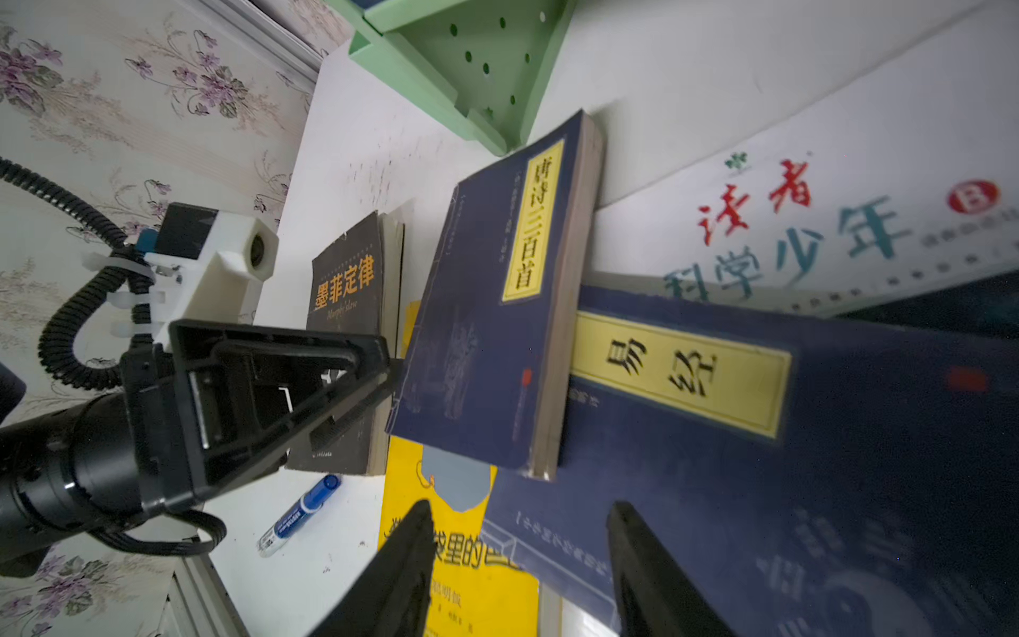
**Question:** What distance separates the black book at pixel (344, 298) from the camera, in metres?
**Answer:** 0.351 m

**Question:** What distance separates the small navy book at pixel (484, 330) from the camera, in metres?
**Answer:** 0.203 m

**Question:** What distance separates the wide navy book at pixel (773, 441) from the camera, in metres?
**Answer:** 0.130 m

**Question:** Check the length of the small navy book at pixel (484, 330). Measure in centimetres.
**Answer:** 18.3 cm

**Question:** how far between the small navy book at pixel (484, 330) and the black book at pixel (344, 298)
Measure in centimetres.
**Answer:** 21.3 cm

